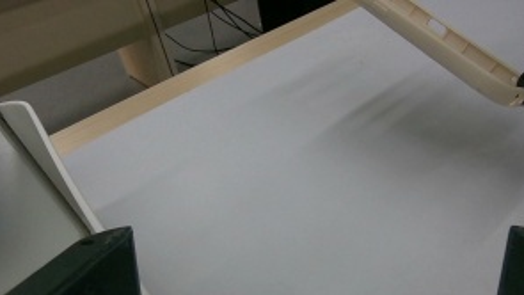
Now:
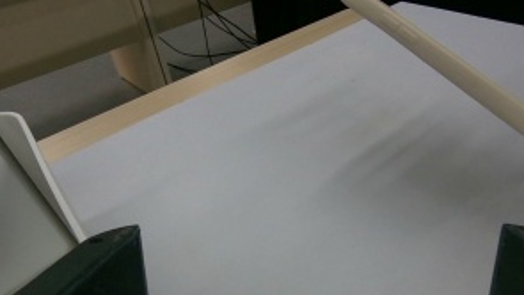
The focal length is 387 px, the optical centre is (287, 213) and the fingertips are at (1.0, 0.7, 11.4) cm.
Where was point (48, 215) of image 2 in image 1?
[61, 205]
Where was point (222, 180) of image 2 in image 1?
[232, 163]
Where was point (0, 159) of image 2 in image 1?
[11, 148]
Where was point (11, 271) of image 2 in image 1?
[27, 261]
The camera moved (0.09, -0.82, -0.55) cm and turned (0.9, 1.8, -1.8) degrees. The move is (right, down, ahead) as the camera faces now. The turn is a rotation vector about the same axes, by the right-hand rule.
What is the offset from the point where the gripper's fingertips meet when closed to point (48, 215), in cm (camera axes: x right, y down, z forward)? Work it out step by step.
Same point in image 1: (61, 205)
Lens distortion: small, but the point shifts too little to triangulate reliably
Depth by eye ≈ 26.2 cm
Right of the camera = (x − centre x) × depth / focal length = (48 − 287) × 26.2 / 387 = -16.2 cm
Down from the camera = (y − centre y) × depth / focal length = (215 − 213) × 26.2 / 387 = 0.1 cm
From the fingertips = (right, down, depth) − fingertips = (-16.2, 0.1, 26.2) − (1.0, 0.7, 11.4) = (-17.2, -0.6, 14.8) cm
Between the fingers? no
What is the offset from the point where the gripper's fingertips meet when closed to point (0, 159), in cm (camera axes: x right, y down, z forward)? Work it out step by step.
Same point in image 1: (11, 148)
Lens distortion: small
Corrected for the turn = (11, 148) rotated by (-0.9, -1.8, 1.8) degrees = (-5, 144)
Disparity in y = 144 − 159 = -15 px
Pixels from centre = 144 − 213 = -69 px
Depth = (focal length × move down − pixels from centre × move ahead) / disparity = (387 × (-0.82) − (-69) × (-0.55)) / (-15) = (-317.34 − 37.95) / (-15) = -355.29 / (-15) = 23.7 cm
Right of the camera ≈ -17.8 cm
Down from the camera ≈ -3.4 cm
From the fingertips = (right, down, depth) − fingertips = (-17.8, -3.4, 23.7) − (1.0, 0.7, 11.4) = (-18.8, -4.1, 12.3) cm
Between the fingers? no
